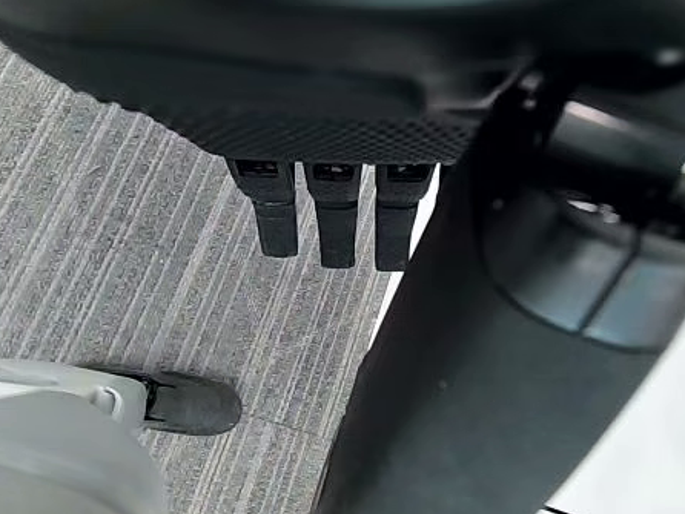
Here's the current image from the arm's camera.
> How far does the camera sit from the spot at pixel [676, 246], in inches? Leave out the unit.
1.6
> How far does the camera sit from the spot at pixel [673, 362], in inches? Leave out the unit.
11.5
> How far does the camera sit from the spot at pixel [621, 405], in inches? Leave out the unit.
1.8
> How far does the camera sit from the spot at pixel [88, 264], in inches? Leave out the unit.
21.5
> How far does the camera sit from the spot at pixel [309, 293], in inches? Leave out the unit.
25.6
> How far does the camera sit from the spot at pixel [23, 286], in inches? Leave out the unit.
20.4
